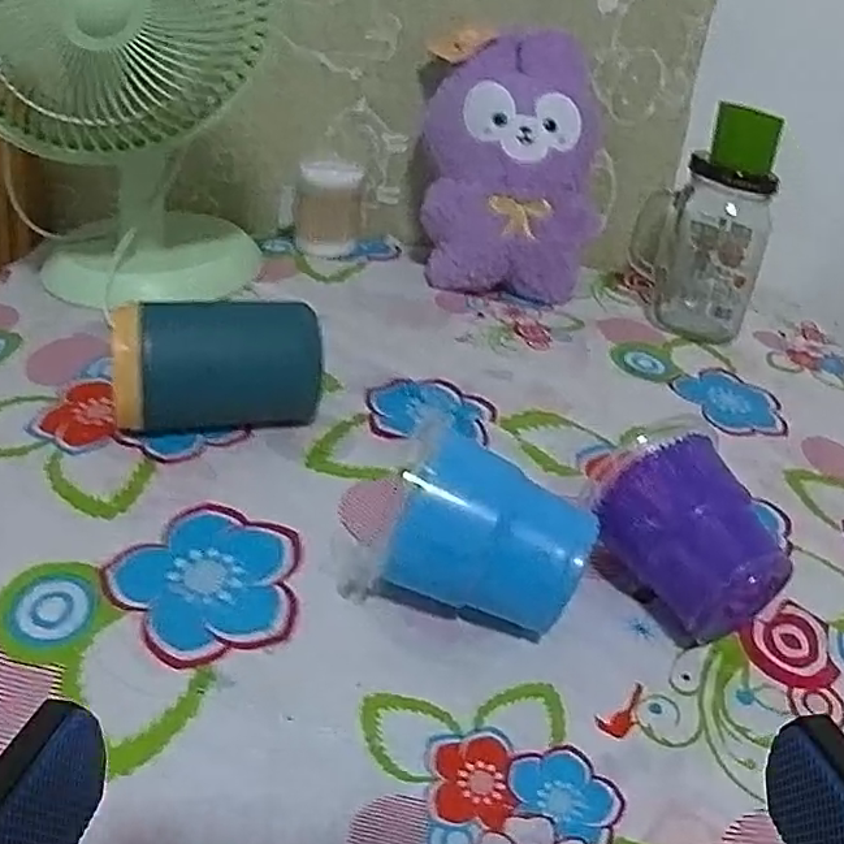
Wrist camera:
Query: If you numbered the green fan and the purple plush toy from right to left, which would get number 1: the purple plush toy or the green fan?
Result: the purple plush toy
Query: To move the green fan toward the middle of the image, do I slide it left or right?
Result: right
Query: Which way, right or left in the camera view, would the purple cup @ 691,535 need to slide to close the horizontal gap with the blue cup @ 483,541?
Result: left
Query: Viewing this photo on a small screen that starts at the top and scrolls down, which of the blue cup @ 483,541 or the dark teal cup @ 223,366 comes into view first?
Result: the dark teal cup
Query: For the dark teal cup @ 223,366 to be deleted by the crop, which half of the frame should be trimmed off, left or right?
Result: left
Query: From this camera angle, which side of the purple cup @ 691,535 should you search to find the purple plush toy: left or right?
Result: left
